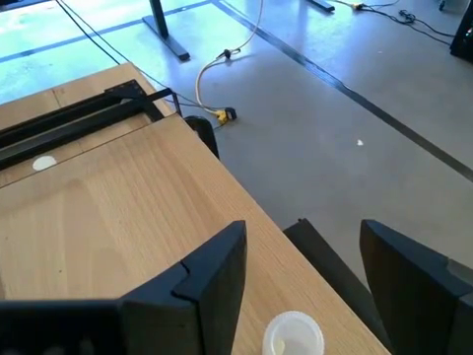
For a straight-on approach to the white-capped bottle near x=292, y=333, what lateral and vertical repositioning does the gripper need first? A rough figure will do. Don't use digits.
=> three millimetres left and eighty-one millimetres down
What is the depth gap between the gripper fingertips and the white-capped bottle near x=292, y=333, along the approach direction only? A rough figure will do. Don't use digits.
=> thirty-two millimetres
